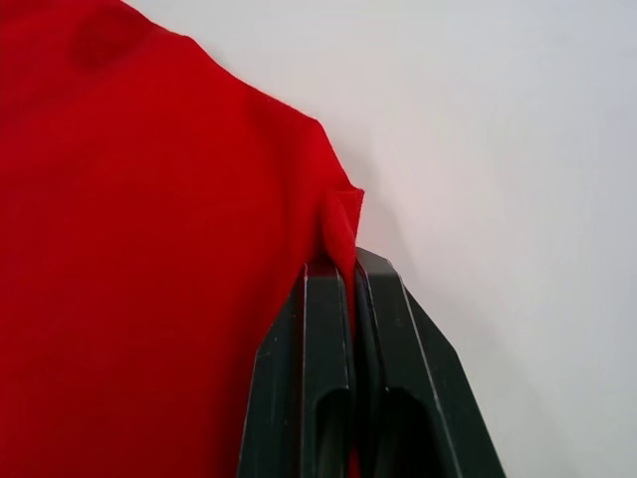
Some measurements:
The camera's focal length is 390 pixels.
> How much farther from the camera is point (x=336, y=198) than point (x=325, y=355) (millimeters)?
Around 38 millimetres deeper.
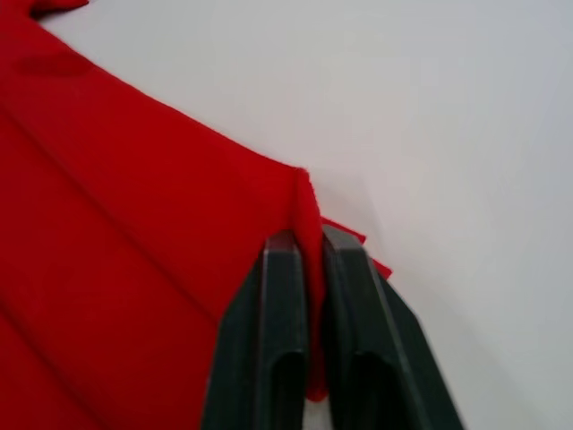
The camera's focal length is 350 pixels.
> How much farther from the camera is point (x=170, y=297) than point (x=317, y=307) (millimeters)?
Around 28 millimetres deeper.
